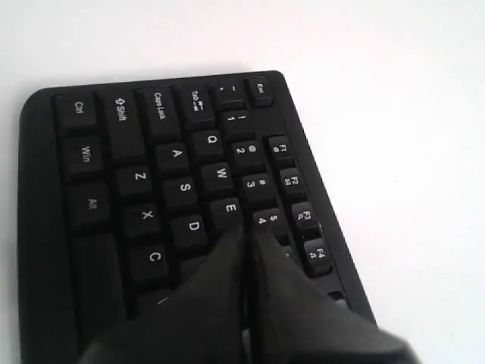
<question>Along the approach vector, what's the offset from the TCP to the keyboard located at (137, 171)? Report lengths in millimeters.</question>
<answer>62</answer>
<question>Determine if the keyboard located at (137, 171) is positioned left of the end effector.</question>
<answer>Yes</answer>
